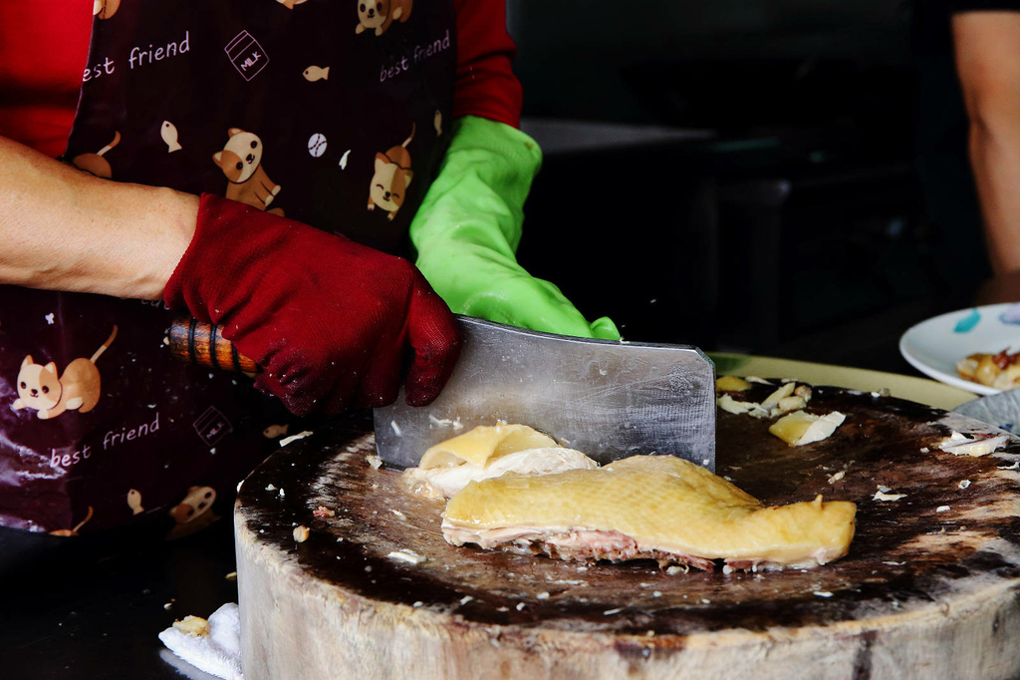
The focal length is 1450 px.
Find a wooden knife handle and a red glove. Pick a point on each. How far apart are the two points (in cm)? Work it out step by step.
Wooden knife handle: pixel (207, 346), depth ≈ 80.7 cm
Red glove: pixel (314, 309), depth ≈ 79.2 cm
Difference across the image ≈ 6.5 cm
Depth difference = 80.7 − 79.2 = 1.5 cm
Straight-line distance = √(difference across the image² + depth difference²) = √(6.5² + 1.5²) = 6.7 cm
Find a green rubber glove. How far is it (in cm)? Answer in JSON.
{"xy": [490, 234], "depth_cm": 97.9}
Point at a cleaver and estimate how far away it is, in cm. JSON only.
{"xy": [539, 392], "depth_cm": 84.6}
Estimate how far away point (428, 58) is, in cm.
98.2
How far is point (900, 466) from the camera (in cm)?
87.3
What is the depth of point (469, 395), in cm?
86.3
